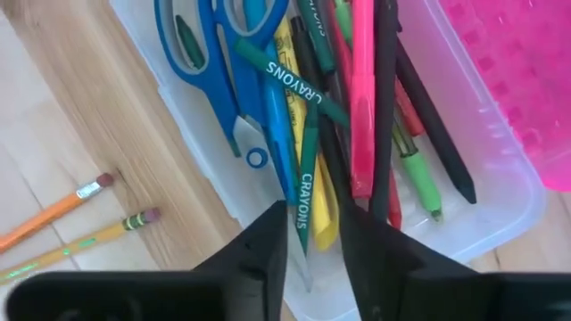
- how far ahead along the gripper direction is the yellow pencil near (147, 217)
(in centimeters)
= 5.7
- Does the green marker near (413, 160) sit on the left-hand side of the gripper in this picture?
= no
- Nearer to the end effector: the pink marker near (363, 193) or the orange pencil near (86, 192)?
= pink marker
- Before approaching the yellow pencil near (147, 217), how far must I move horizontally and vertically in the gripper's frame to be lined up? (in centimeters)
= left: 9.5; down: 3.7
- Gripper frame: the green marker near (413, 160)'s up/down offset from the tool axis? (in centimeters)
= up: 0.2
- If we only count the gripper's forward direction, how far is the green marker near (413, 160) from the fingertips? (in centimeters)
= 5.2
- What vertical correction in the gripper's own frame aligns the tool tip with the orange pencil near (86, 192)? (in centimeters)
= down: 2.3
